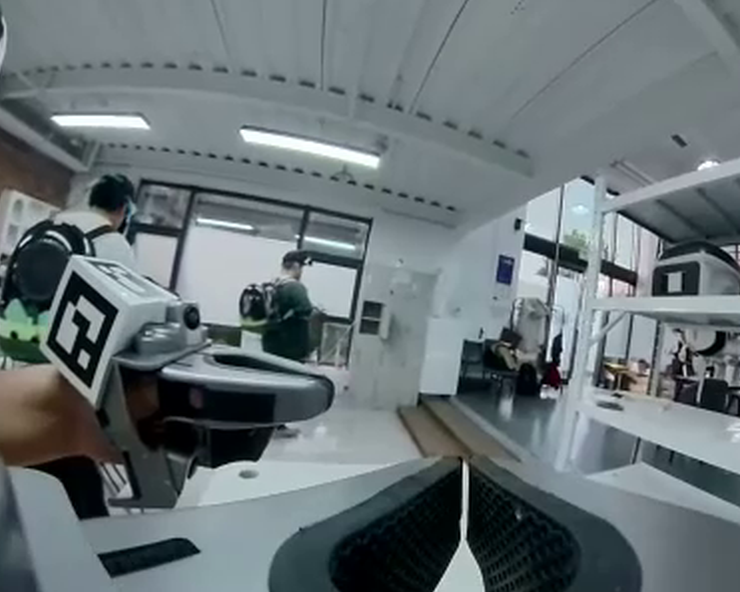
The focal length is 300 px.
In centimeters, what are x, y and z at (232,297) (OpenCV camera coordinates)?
(-200.2, 1.6, 447.6)

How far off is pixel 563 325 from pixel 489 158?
396.5 centimetres

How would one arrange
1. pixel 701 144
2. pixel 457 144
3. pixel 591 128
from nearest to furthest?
pixel 591 128 < pixel 457 144 < pixel 701 144

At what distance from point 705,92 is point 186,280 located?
5.797 metres

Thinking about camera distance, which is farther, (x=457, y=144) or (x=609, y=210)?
(x=457, y=144)

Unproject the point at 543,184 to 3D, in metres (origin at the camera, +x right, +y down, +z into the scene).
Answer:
(1.559, -1.090, 2.426)

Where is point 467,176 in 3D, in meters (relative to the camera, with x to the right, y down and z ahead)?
(1.068, -1.410, 3.260)

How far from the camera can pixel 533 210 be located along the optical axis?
4888 millimetres

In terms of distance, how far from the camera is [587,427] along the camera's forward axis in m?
2.985

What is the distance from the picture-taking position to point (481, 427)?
285.1 cm

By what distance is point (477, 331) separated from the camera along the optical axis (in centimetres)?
441.3

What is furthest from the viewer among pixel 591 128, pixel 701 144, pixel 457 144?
pixel 701 144

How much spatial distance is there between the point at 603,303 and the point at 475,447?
1.965m

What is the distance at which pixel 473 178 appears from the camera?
3.269 metres

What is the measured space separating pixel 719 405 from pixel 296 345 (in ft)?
12.790

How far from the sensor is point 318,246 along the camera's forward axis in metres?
4.552

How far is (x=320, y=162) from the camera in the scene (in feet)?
12.587

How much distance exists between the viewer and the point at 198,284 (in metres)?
4.454

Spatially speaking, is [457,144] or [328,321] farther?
[328,321]

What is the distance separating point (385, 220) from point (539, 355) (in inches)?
130.55

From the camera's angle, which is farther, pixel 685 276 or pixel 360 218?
pixel 360 218

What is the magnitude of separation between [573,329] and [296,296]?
504.4cm

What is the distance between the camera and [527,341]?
445.0 centimetres
